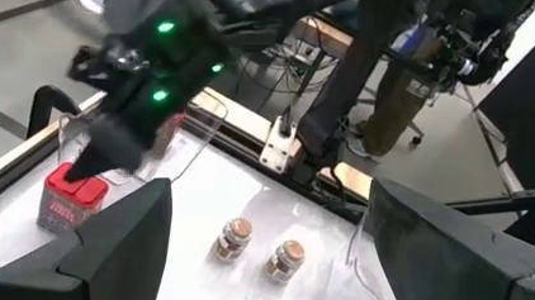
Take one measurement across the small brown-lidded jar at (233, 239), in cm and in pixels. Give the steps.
Real span ≈ 6.9 cm
Opposite edges: (221, 259), (246, 219)
Span in the image = √((246 − 221)² + (259 − 219)²) = 47 px
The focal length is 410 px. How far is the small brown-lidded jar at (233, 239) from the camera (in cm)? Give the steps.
Depth = focal length × real span / span in the image = 410 × 6.9 / 47 = 60.2 cm
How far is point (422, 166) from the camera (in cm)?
287.2
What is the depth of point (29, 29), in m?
2.338
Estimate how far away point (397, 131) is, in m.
2.578
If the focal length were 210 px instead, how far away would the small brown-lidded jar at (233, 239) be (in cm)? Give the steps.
Depth = focal length × real span / span in the image = 210 × 6.9 / 47 = 30.8 cm
